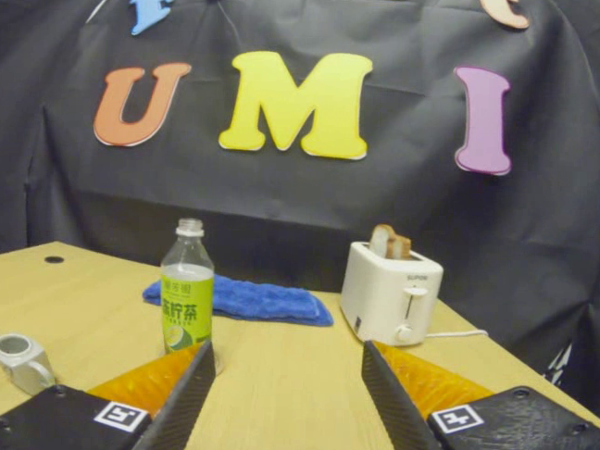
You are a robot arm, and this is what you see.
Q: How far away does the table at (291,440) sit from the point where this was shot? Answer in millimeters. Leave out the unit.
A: 228
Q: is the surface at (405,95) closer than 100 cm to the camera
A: Yes
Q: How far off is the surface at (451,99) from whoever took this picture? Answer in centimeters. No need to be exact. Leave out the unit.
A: 58
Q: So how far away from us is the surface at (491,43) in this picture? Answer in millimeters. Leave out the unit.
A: 533
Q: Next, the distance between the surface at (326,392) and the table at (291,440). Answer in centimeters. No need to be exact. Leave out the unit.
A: 10
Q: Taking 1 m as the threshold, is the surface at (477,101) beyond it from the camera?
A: No
